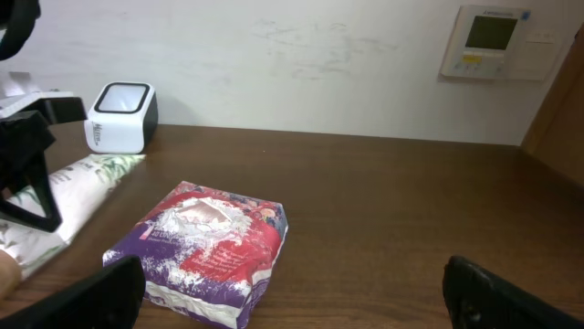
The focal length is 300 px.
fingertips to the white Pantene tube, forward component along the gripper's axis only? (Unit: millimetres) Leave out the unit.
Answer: 194
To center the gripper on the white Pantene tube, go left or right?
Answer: left
